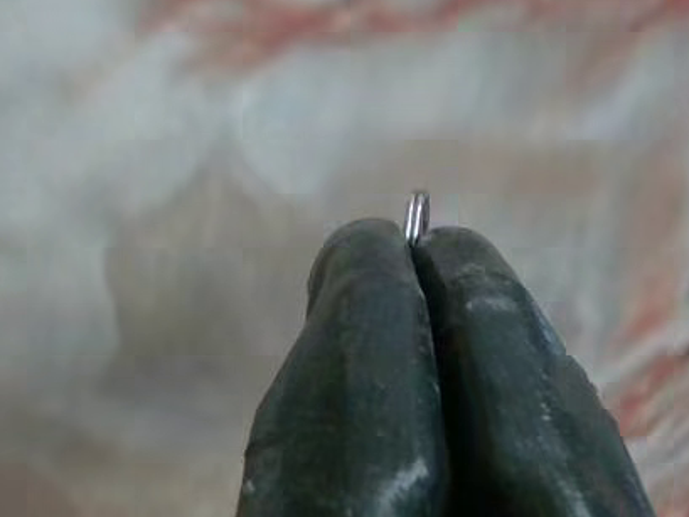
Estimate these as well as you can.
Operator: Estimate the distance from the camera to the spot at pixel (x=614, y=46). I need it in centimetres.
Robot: 18.1 centimeters
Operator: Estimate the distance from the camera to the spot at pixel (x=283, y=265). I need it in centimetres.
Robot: 17.0 centimeters
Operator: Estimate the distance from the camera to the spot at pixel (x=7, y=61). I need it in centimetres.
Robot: 11.6 centimeters
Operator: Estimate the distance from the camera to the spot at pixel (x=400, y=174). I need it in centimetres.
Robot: 17.2 centimeters
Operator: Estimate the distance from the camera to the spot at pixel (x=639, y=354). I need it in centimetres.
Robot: 27.9 centimeters
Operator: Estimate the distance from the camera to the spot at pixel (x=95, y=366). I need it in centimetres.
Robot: 15.9 centimeters
